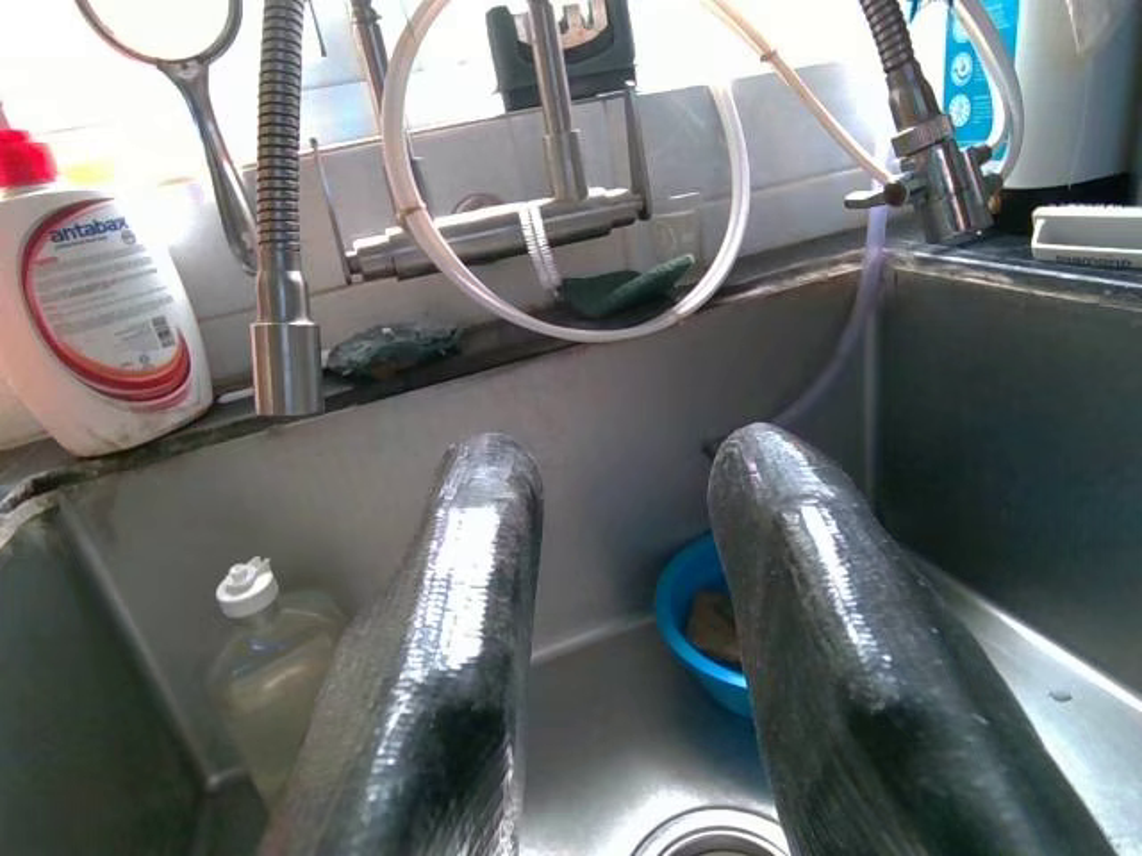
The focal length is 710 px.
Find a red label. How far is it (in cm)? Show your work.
Location: (100, 304)
Edges: (56, 354), (163, 268)
Apparent size = √((163 − 56)² + (354 − 268)²) = 137 px
True size ≈ 6.7 cm
Depth = focal length × true size / apparent size = 710 × 6.7 / 137 = 34.7 cm
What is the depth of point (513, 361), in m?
0.41
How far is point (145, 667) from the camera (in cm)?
39.0
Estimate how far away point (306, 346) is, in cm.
24.7
